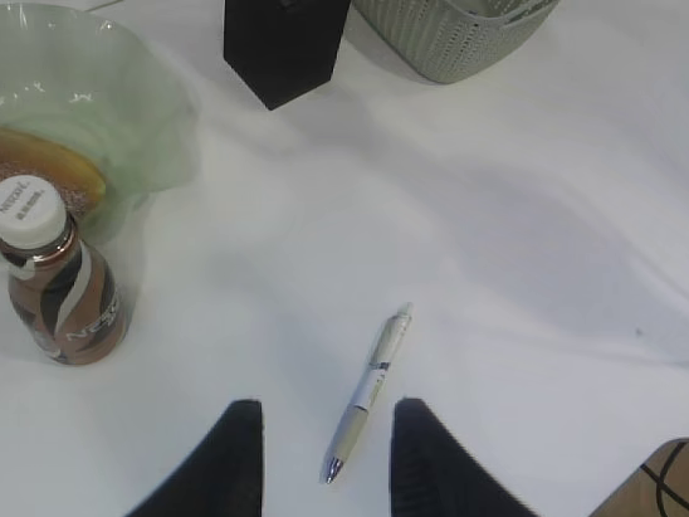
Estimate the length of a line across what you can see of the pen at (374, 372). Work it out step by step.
True size ≈ 14.8 cm
Opposite edges: (326, 481), (406, 304)
Size in the image = sqrt((406 - 326)^2 + (481 - 304)^2) = 194 px
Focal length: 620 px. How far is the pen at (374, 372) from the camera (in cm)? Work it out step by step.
Depth = focal length * true size / size in the image = 620 * 14.8 / 194 = 47.3 cm
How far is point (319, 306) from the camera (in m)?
0.47
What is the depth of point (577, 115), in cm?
60.6
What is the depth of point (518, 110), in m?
0.59
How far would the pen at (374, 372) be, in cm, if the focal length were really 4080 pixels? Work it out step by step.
Depth = focal length * true size / size in the image = 4080 * 14.8 / 194 = 311.3 cm
